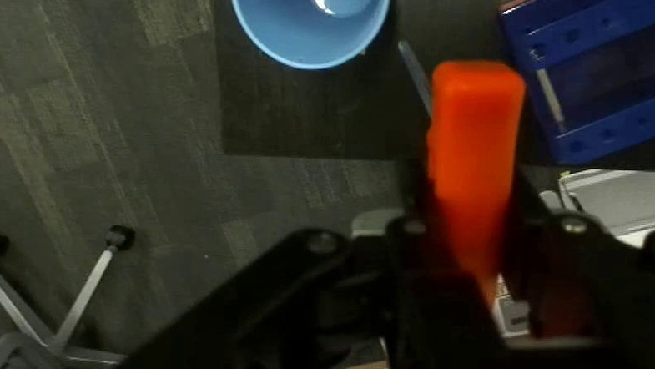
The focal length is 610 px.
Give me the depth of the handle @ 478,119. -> Roughly 139 mm from the viewpoint.
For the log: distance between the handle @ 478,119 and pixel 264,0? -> Straight line: 306 mm.
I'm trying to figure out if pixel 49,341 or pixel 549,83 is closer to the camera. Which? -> Pixel 549,83, I think.
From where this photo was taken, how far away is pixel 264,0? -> About 413 mm from the camera.
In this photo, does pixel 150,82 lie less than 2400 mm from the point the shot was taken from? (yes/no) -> yes
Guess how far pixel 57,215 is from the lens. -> Roughly 1612 mm from the viewpoint.
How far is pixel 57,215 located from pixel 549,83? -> Just about 1471 mm.
